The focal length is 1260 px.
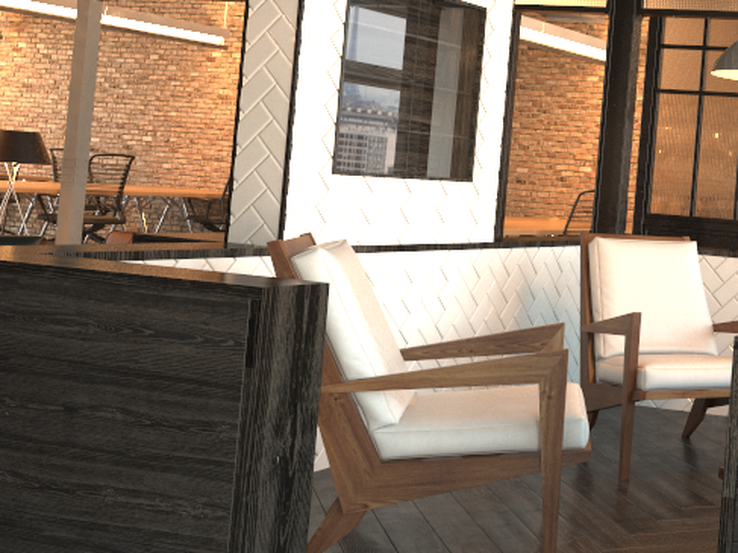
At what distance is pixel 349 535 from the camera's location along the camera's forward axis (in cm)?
426

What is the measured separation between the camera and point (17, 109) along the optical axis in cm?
1715

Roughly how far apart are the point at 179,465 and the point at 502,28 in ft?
9.52

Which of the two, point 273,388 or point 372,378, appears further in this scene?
point 372,378

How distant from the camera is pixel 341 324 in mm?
3925

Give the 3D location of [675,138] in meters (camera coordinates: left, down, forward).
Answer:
(-1.89, -0.89, 8.30)

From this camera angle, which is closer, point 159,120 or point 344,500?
point 344,500

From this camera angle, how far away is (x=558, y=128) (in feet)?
42.7

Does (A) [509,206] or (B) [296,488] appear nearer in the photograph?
(B) [296,488]

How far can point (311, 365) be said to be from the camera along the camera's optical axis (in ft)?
11.5

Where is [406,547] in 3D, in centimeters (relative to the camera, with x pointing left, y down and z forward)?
(-12, 81, 411)

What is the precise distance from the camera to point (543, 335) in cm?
444

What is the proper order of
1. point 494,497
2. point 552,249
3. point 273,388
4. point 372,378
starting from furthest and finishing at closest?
point 552,249, point 494,497, point 372,378, point 273,388

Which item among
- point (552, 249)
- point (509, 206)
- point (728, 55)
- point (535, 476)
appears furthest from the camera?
point (509, 206)

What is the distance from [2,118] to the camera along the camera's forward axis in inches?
681

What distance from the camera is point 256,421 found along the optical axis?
133 inches

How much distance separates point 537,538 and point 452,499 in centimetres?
57

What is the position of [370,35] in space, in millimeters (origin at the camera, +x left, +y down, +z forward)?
(5, -905, 5084)

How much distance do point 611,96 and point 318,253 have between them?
3877 millimetres

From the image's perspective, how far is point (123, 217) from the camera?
1312cm

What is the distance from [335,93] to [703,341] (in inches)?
73.1

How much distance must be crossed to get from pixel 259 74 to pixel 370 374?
1428mm

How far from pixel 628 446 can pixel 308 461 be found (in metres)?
1.75
